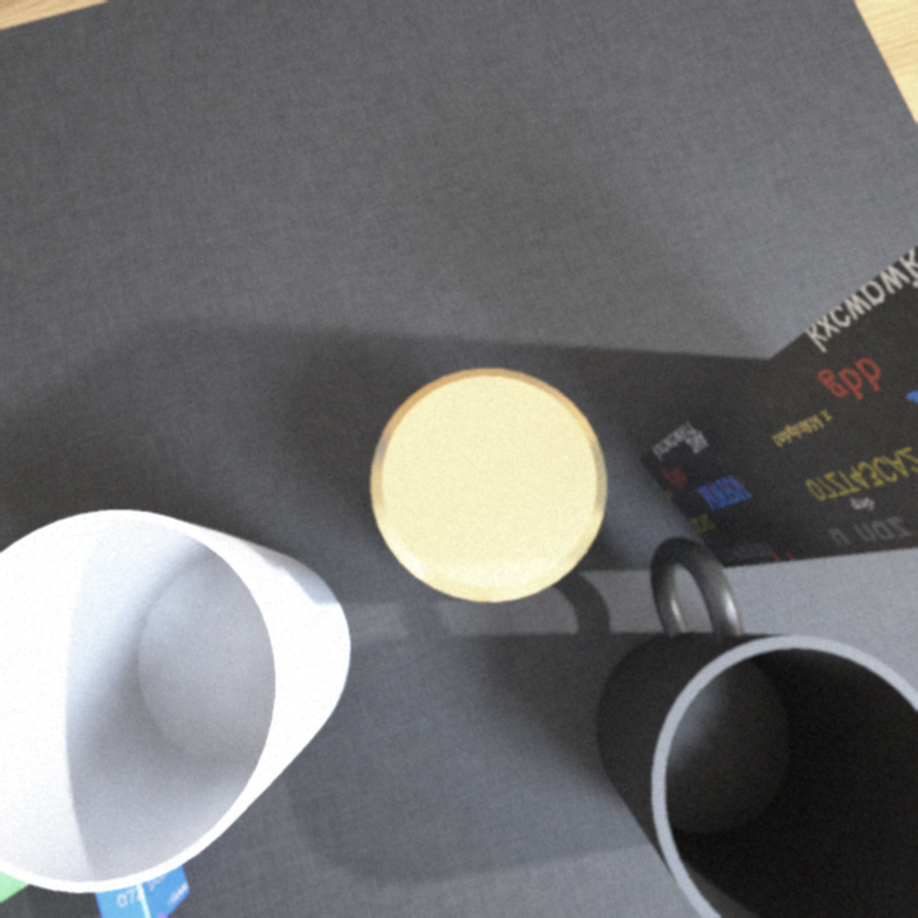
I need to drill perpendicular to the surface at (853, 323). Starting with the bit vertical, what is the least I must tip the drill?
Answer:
90 deg.
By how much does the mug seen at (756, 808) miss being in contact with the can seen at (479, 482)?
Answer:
3.2 cm.
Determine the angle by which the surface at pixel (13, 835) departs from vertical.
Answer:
0 deg.
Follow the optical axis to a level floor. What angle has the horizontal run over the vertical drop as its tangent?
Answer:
11 deg.
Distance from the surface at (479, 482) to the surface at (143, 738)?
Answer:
18.4 cm.
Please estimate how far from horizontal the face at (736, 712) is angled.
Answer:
0 deg.
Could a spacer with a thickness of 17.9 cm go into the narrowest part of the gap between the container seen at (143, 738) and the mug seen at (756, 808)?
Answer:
No.
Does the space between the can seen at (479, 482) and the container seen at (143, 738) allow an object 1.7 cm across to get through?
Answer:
Yes.
